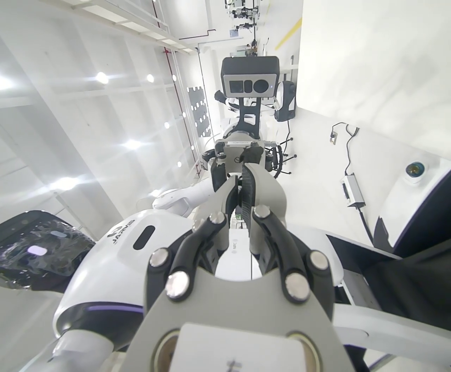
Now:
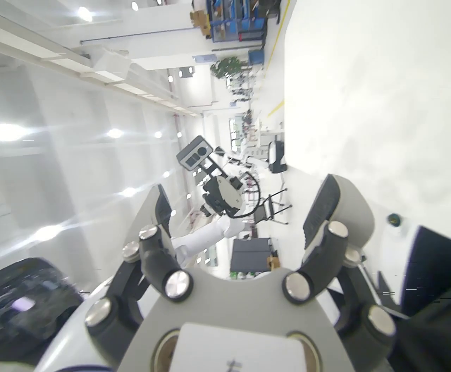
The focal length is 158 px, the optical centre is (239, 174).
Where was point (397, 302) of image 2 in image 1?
[392, 245]
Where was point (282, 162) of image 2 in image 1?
[290, 107]
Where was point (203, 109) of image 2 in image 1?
[198, 42]
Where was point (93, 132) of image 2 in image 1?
[77, 77]
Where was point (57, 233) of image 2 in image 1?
[75, 184]
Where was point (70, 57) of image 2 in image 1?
out of view
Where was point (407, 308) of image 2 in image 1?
[402, 251]
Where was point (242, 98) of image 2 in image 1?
[246, 23]
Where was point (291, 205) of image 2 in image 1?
[295, 155]
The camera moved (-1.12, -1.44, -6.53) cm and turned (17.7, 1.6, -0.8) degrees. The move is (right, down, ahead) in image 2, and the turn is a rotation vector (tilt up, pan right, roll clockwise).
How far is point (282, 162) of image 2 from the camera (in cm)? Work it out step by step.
Match in image 1: (290, 107)
Lens distortion: small
Corrected for the turn = (290, 107) rotated by (-17.7, -1.6, 0.8) degrees = (282, 160)
Parallax in y = 160 − 162 = -2 px, too small to triangulate
Depth by eye ≈ 315.4 cm
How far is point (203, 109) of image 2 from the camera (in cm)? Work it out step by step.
Match in image 1: (198, 42)
Lens distortion: small
Corrected for the turn = (198, 42) rotated by (-17.7, -1.6, 0.8) degrees = (202, 109)
Parallax in x = 202 − 203 = -1 px, too small to triangulate
Depth by eye ≈ 640.7 cm
